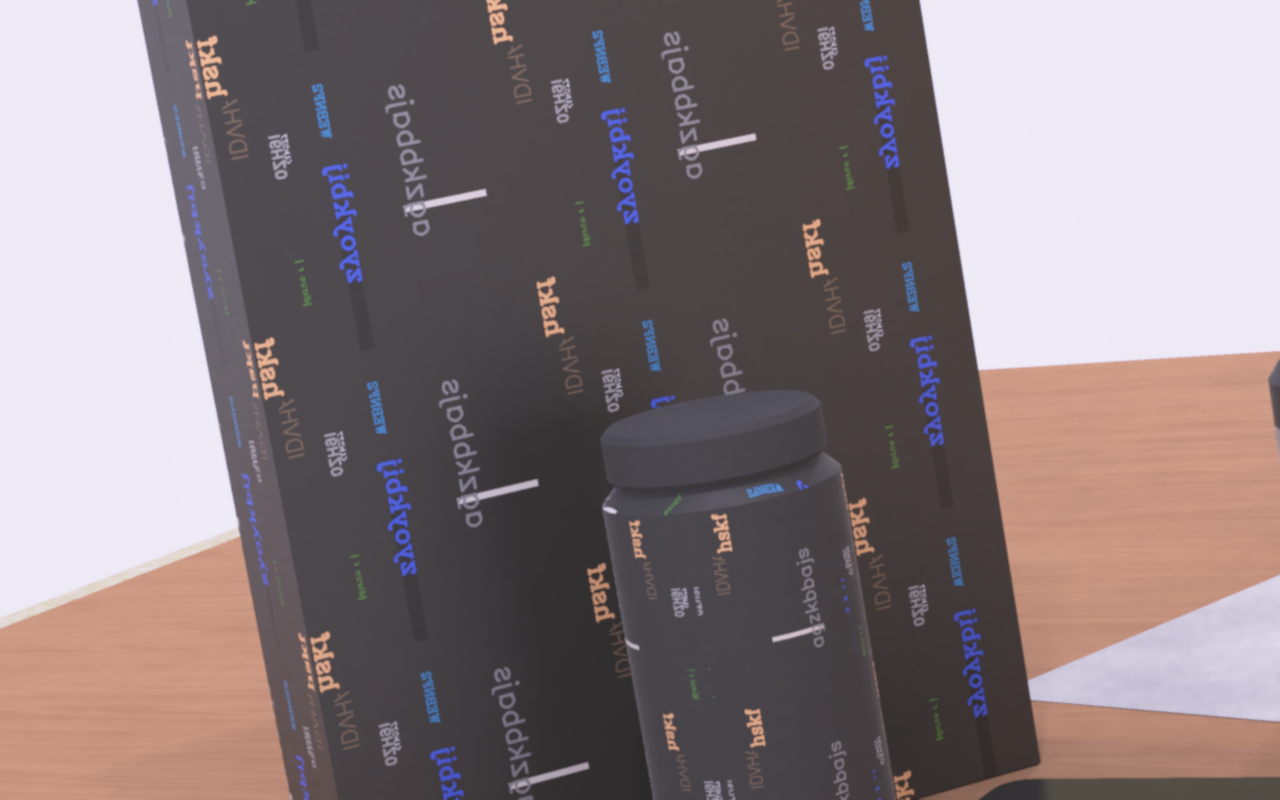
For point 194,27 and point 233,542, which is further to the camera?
point 233,542

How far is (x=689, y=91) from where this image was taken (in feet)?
3.32

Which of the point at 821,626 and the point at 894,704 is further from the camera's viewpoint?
the point at 894,704

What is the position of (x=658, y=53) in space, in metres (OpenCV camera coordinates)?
(0.005, -0.099, 1.008)

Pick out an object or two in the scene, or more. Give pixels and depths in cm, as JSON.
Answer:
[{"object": "jar", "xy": [743, 602], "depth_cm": 91.8}]

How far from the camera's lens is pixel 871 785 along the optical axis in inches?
36.99

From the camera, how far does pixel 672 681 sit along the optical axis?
3.050ft

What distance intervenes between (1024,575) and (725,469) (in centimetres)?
44.1

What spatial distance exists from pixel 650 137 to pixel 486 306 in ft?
0.23

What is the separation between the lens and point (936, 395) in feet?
3.44

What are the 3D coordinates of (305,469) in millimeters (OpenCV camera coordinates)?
(-93, 19, 979)

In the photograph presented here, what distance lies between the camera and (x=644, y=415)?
95.9cm

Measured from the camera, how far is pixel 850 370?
3.407 ft

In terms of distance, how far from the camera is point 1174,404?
1640mm

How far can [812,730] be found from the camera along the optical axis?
0.93 meters

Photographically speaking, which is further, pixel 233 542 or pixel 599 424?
pixel 233 542

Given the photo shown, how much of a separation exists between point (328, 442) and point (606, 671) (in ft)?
0.35

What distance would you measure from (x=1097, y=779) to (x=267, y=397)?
264 millimetres
